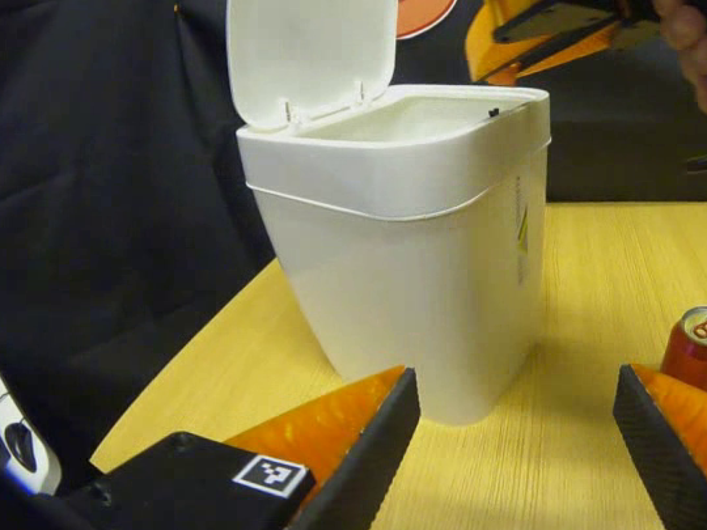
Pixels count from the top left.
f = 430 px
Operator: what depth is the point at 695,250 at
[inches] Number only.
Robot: 17.0
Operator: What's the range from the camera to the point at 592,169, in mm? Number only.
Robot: 548
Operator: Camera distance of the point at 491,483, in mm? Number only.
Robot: 283
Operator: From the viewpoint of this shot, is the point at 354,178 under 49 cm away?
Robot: Yes.
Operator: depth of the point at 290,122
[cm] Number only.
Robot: 31.8
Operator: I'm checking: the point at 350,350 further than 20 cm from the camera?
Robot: Yes.
